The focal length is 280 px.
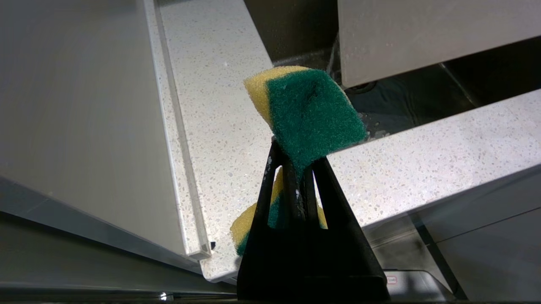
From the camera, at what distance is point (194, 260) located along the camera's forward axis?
240mm

